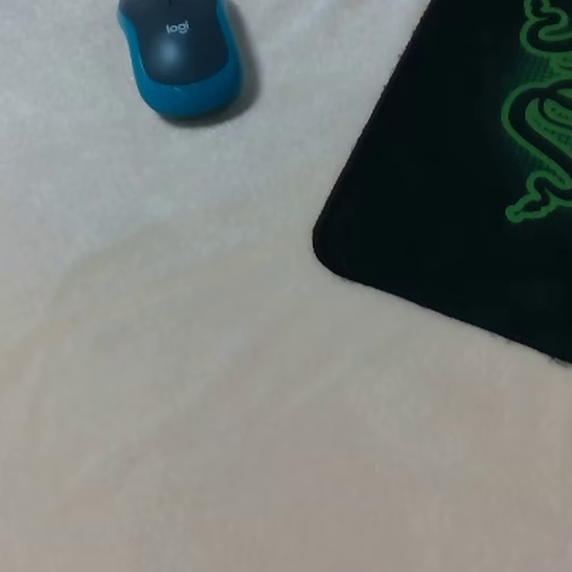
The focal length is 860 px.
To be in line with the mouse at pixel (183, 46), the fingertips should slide 5.4 centimeters to the left.
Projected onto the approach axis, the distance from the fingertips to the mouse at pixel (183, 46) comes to 31.4 centimeters.
